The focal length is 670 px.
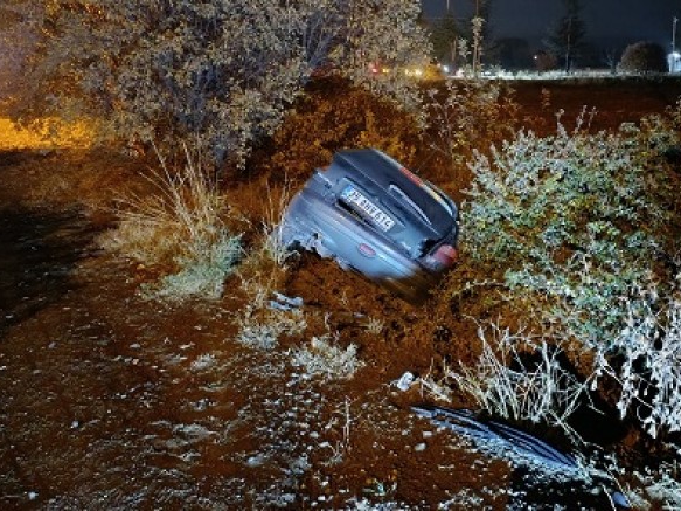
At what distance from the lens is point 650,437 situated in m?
3.92

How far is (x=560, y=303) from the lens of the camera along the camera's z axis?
4347 mm

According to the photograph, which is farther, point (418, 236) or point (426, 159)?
point (426, 159)

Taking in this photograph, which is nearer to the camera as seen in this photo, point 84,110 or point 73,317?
point 73,317

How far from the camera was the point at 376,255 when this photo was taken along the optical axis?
567 cm

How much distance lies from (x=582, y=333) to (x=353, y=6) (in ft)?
22.1

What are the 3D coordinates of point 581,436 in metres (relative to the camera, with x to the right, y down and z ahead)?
(1.39, 1.04, 3.82)

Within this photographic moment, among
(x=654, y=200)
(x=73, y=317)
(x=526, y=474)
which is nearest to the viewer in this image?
(x=526, y=474)

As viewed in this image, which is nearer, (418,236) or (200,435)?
(200,435)

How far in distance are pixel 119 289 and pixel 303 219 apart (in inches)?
65.9

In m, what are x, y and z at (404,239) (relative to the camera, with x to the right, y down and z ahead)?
(0.54, -0.14, 5.64)

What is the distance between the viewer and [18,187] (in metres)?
9.57

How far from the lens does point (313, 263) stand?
20.6 feet

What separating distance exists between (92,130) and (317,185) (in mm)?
4517

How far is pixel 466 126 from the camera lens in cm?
949

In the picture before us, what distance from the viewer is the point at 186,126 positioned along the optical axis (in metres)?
8.65

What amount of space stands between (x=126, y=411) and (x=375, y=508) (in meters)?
1.63

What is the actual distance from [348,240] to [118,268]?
2.21 meters

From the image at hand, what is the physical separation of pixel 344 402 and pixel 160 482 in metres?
1.19

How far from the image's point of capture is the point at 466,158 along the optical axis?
8466mm

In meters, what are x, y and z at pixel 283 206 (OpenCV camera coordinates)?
(-0.59, -0.51, 6.90)

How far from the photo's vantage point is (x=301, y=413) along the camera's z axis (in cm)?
393

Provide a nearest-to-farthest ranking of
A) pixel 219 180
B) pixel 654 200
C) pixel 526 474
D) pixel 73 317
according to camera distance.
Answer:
1. pixel 526 474
2. pixel 654 200
3. pixel 73 317
4. pixel 219 180
